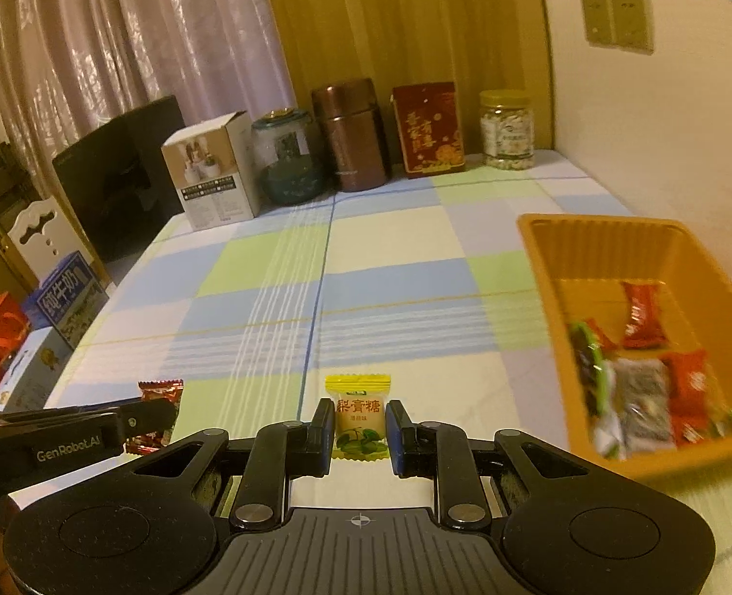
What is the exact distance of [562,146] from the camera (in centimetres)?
63.0

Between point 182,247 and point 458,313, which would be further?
point 182,247

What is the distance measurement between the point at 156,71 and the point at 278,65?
0.583 meters

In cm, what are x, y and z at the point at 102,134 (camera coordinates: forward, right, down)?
(66.2, -65.1, -42.3)

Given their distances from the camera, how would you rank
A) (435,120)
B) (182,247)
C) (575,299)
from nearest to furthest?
1. (575,299)
2. (435,120)
3. (182,247)

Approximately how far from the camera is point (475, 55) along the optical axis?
557 millimetres

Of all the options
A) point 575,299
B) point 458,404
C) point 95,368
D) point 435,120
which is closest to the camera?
point 458,404

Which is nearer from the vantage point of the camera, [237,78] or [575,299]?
[575,299]

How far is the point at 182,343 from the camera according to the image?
0.392 metres

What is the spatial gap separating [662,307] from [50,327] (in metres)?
1.174

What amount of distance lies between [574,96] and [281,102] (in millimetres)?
1186

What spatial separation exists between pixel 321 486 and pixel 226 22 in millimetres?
1648

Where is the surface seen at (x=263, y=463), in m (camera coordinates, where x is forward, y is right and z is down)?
(0.071, -0.022, 0.036)

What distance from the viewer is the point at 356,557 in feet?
0.148

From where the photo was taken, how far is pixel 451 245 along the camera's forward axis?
444mm

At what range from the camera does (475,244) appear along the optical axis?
0.436m

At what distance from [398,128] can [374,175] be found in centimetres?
9.7

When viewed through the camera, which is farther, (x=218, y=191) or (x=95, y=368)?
(x=218, y=191)

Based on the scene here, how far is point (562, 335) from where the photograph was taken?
0.216 metres

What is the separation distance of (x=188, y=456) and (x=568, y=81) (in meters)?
0.767

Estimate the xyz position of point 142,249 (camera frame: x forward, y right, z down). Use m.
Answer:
(0.874, -0.623, -0.144)

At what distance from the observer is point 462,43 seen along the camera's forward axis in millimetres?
544

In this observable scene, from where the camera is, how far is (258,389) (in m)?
0.320
